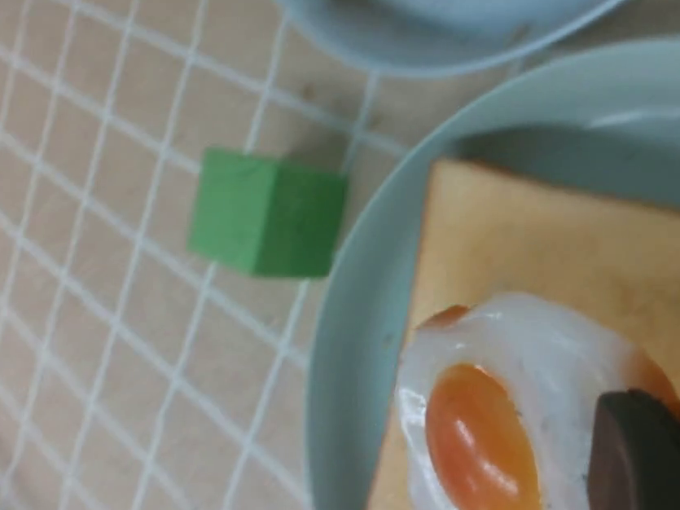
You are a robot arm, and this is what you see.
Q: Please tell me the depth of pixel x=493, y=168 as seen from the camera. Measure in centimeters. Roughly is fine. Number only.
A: 19
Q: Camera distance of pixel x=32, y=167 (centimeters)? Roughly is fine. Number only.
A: 39
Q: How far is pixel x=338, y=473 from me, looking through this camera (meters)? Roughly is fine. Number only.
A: 0.23
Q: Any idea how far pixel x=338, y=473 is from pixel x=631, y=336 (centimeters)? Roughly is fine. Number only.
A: 11
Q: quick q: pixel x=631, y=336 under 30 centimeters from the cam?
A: yes
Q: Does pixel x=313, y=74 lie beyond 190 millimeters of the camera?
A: yes
